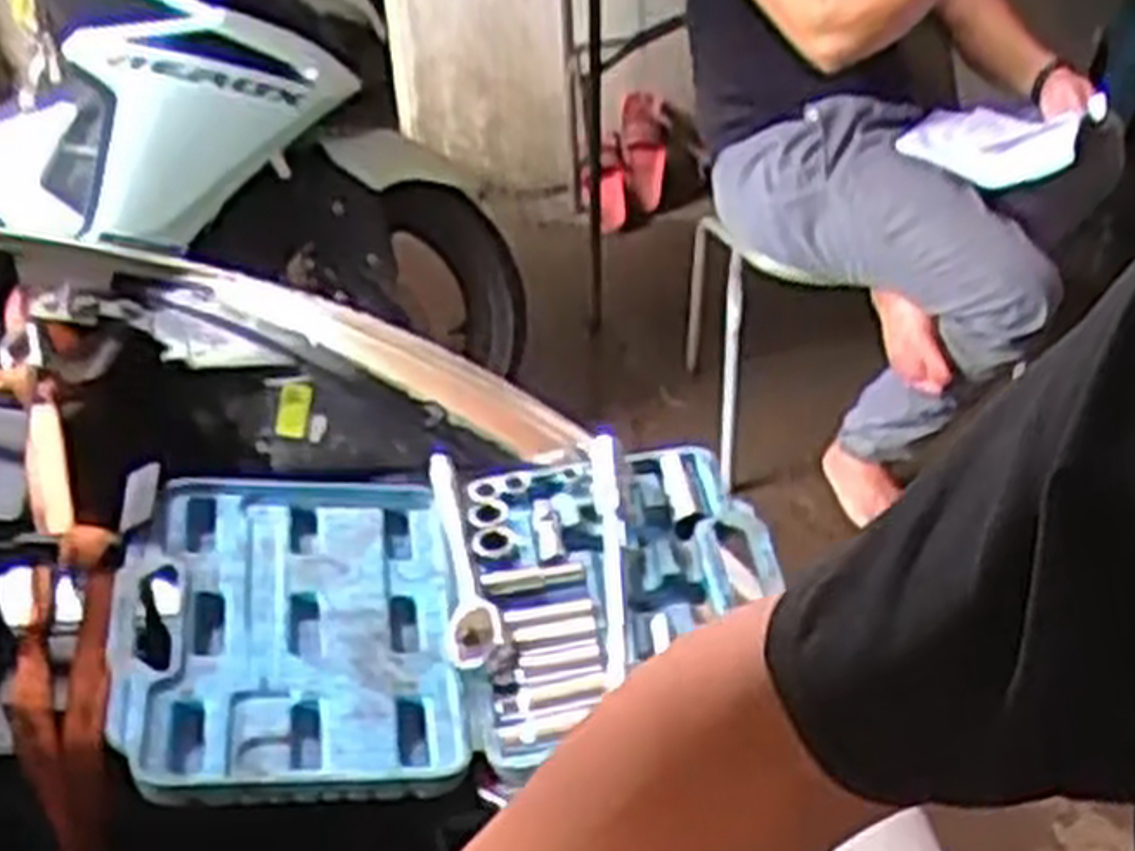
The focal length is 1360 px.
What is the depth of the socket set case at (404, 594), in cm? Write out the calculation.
Edge pixels: (109, 652), (783, 581)
True size ≈ 41.6 cm
Size in pixels = √((783 - 109)² + (652 - 581)²) = 678 px
Distance = focal length × true size / size in pixels = 1360 × 41.6 / 678 = 83.4 cm
